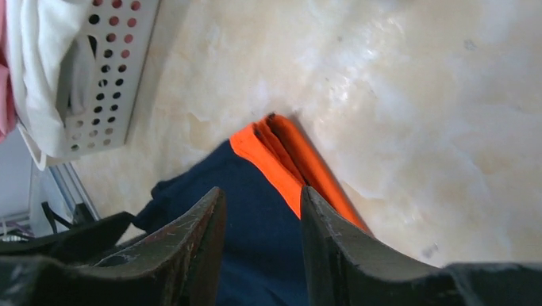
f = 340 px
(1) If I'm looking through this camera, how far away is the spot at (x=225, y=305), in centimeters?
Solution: 27.2
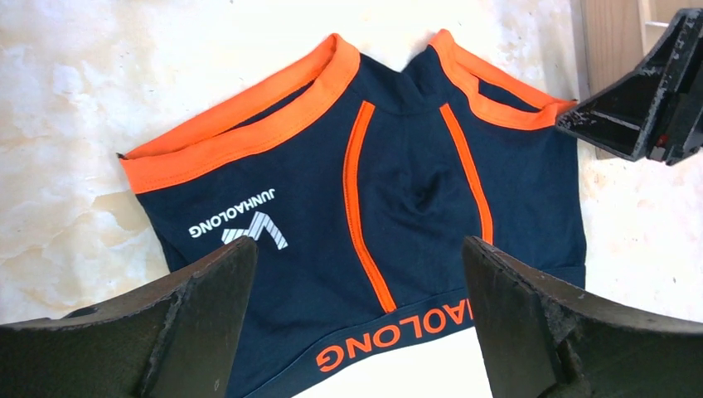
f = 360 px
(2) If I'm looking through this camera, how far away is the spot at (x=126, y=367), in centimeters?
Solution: 6.7
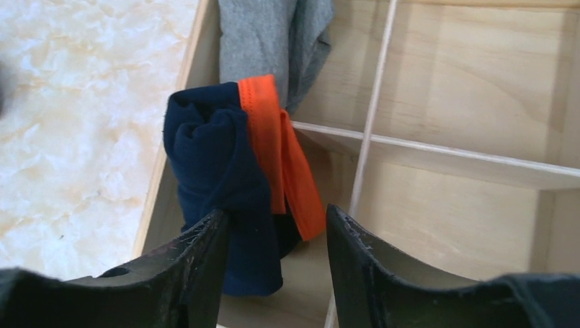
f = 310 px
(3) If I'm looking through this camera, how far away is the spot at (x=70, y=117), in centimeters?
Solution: 25.8
